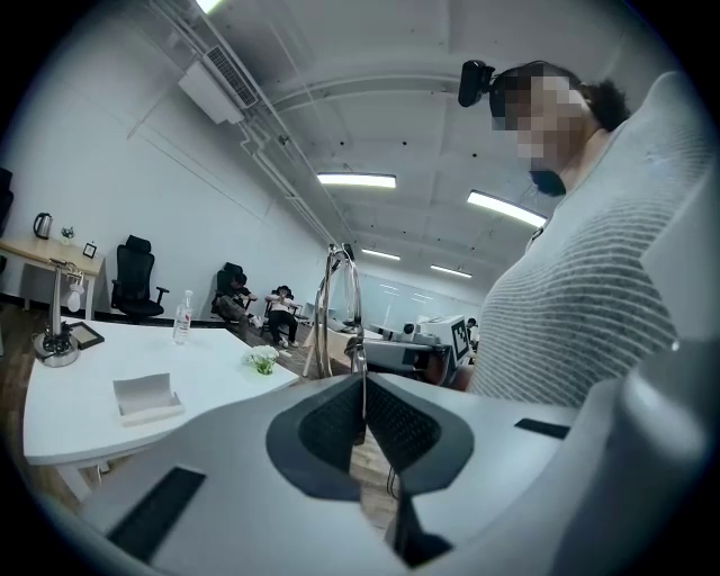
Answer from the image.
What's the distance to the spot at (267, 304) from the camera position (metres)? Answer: 3.414 m
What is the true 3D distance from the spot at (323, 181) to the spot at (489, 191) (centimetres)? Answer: 286.9 cm
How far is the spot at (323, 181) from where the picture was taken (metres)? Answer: 2.376 m
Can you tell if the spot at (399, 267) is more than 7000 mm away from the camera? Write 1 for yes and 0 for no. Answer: 0
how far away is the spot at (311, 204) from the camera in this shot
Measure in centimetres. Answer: 370.4 cm
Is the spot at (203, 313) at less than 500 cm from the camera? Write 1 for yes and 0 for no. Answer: 1
